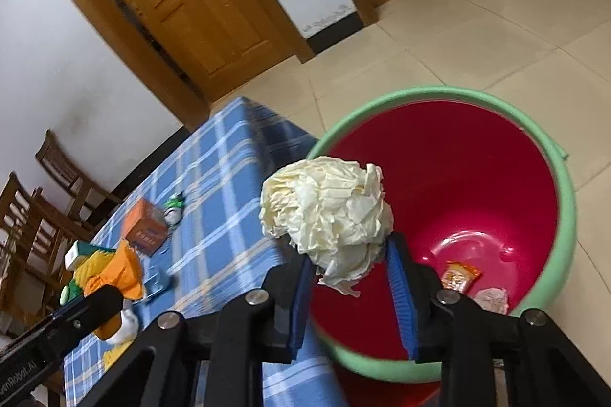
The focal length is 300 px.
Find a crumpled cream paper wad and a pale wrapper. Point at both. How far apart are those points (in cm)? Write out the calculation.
Crumpled cream paper wad: at (328, 212), depth ≈ 10.9 cm
Pale wrapper: at (491, 300), depth ≈ 32.1 cm
Gap in the image plane ≈ 24.3 cm
Depth gap = 32.1 − 10.9 = 21.2 cm
Distance = √(gap in the image plane² + depth gap²) = √(24.3² + 21.2²) = 32.2 cm
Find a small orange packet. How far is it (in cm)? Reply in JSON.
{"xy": [460, 275], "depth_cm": 37.0}
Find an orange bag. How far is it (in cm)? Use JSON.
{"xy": [124, 270], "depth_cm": 13.7}
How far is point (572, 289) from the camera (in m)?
0.48
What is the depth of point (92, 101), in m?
1.45
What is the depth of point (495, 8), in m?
1.26
